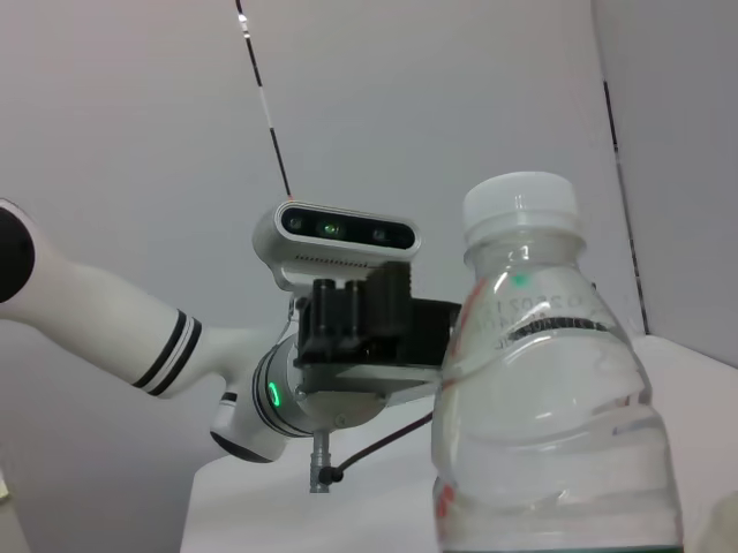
(1) Which sits in front relative to the camera, the spot at pixel (369, 98) or the spot at pixel (317, 502)?
Solution: The spot at pixel (317, 502).
(2) Find the distance between the spot at pixel (196, 129) and the spot at pixel (220, 271).
Solution: 169 mm.
(3) Depth estimate for the spot at pixel (559, 95), please.
Solution: 868 mm.
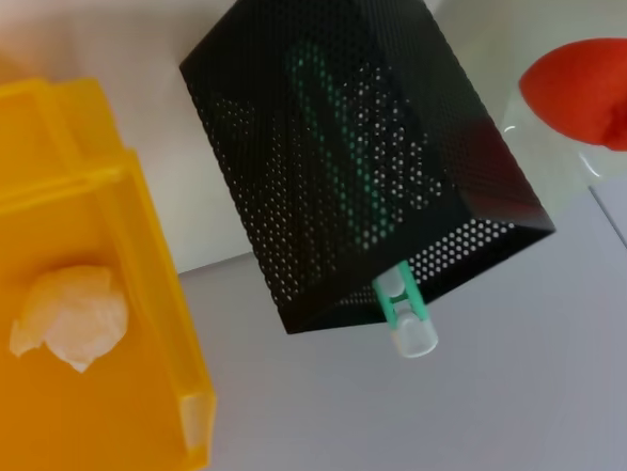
(4) Which sits in front relative to the camera, the trash can at (67, 414) or the spot at pixel (255, 469)?
Solution: The trash can at (67, 414).
(5) Find the distance between the spot at pixel (372, 224) and the paper ball at (72, 315).
Solution: 180 mm.
(6) Depth estimate for the paper ball at (72, 315), please.
Solution: 303 mm.
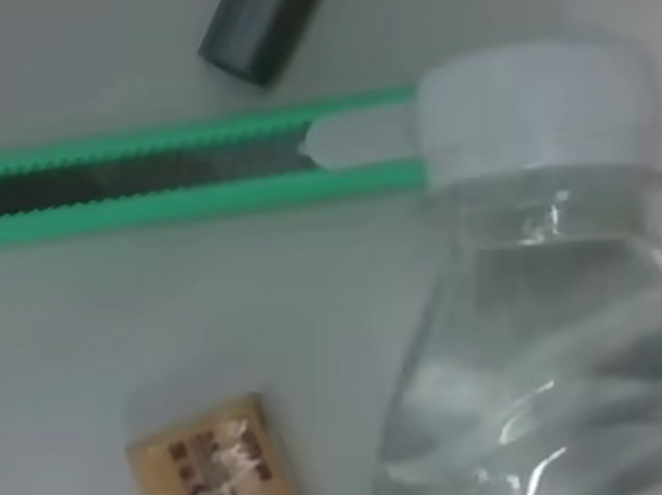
(7) Find the distance between the knife at (149, 185) and the spot at pixel (395, 52).
Solution: 45 mm.
(8) Depth estimate for the knife at (149, 185), please.
Solution: 220 mm.
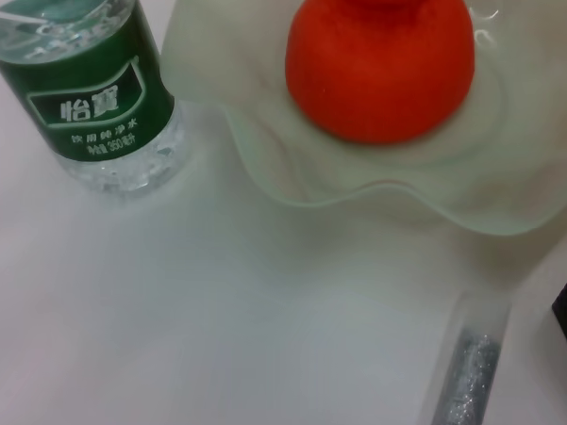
(9) Find the distance between the spot at pixel (84, 57) and the knife at (466, 383).
Solution: 177 mm.
(10) Depth estimate for the knife at (466, 383), please.
Solution: 202 mm.
